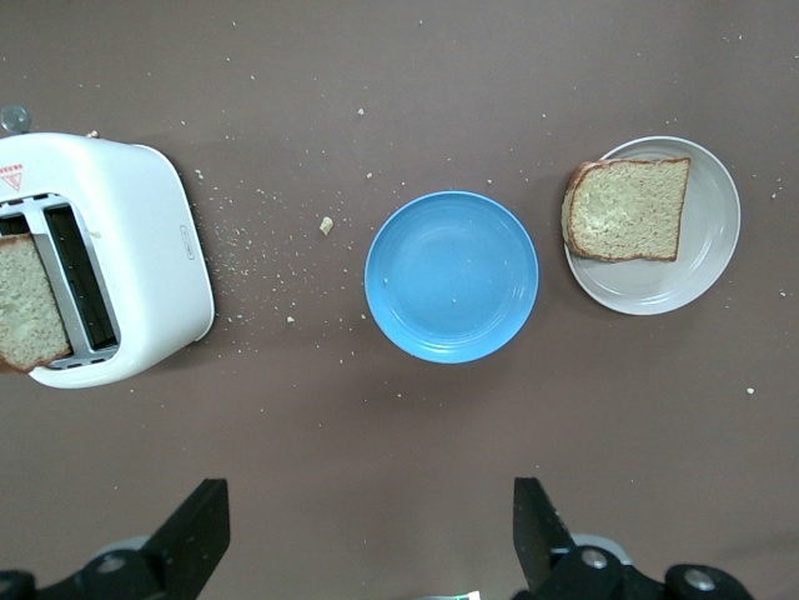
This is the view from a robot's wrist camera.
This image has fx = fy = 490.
Question: Compute the distance along the gripper's forward axis from the finger tips to the blue plate at x=451, y=280. In centimetres, please. Number only.
Answer: 41.1

Question: What lateral correction lines the TCP up with the blue plate at x=451, y=280? In centimetres, please. Number only. Use signs: + is right.
Answer: 6.5

Question: how much further forward from fingertips to the toaster at x=101, y=205
In centimetres, please. Number only.
Answer: 25.0

Question: Lateral offset, tool tip to the toaster at x=101, y=205? In centimetres, please. Number only. Use signs: + is right.
Answer: -24.4

